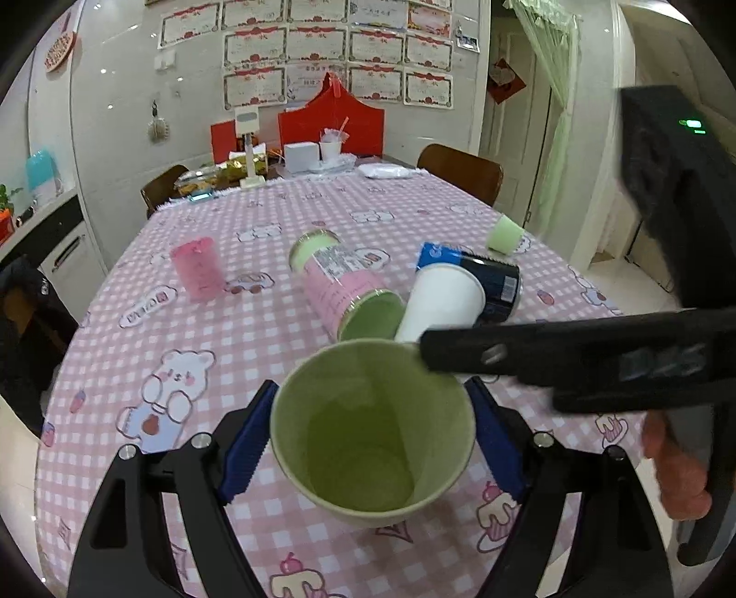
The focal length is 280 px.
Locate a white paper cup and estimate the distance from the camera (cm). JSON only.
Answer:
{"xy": [442, 299], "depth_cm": 23.0}

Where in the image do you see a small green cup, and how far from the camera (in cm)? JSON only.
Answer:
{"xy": [504, 235], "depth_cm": 39.4}

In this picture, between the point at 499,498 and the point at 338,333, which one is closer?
the point at 499,498

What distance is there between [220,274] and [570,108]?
2.371 m

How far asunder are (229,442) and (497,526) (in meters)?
0.183

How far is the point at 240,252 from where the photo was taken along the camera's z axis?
0.398m

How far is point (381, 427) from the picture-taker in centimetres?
16.2

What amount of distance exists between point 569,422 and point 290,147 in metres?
0.937

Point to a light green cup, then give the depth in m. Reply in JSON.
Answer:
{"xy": [373, 428], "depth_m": 0.163}

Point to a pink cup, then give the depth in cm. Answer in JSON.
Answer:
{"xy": [198, 272], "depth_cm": 27.9}

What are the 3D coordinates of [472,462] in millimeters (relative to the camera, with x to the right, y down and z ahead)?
(76, 116, 179)

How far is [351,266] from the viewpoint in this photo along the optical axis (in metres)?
0.249

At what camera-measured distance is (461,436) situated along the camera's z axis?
101 millimetres

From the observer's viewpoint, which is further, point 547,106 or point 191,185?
point 547,106

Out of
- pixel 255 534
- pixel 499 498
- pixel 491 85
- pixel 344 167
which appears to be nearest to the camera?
pixel 255 534

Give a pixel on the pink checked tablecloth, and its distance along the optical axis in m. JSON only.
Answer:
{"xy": [221, 359], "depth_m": 0.244}

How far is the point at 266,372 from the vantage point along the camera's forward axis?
0.779 ft

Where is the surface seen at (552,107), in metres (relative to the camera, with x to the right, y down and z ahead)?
(1.360, -1.493, 1.388)

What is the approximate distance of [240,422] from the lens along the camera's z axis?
8.2cm

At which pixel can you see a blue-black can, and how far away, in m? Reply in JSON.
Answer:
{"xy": [488, 276], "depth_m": 0.263}

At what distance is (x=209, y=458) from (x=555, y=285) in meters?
0.453

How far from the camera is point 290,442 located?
0.346 ft

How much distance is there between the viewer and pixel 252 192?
2.087 ft
